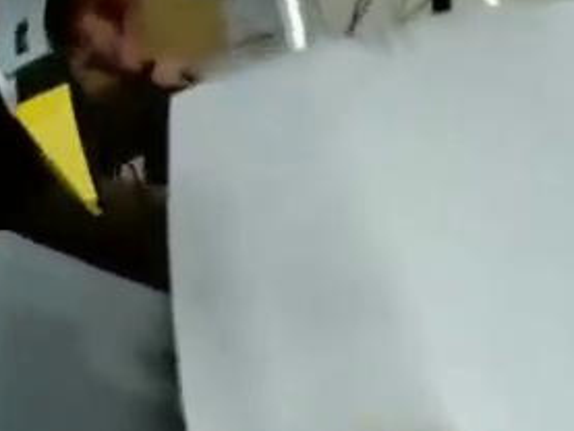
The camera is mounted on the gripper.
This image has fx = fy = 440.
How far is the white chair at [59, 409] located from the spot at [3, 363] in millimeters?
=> Estimated: 51 millimetres.
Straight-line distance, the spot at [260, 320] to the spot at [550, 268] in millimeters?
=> Roughly 223 millimetres.
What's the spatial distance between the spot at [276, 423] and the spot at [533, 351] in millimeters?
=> 185 millimetres or so.
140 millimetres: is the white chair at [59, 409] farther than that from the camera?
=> yes
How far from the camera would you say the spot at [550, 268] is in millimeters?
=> 282 millimetres.
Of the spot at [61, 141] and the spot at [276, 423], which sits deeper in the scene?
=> The spot at [276, 423] sits farther back.
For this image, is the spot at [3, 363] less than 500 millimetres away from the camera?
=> yes
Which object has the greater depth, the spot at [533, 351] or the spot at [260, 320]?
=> The spot at [260, 320], I'd say.
